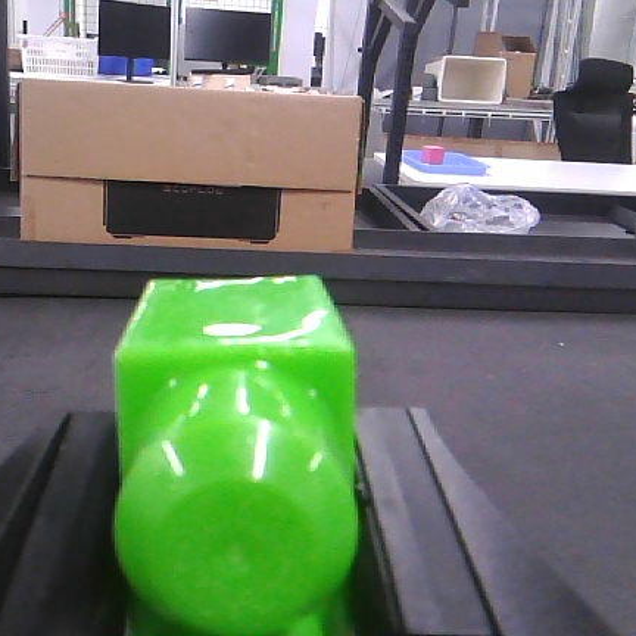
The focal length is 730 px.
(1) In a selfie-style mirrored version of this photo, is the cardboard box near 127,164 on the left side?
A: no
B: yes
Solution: A
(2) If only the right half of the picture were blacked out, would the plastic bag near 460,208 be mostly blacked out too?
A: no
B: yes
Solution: B
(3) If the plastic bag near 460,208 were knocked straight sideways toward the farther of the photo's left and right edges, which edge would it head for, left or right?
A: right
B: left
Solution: B
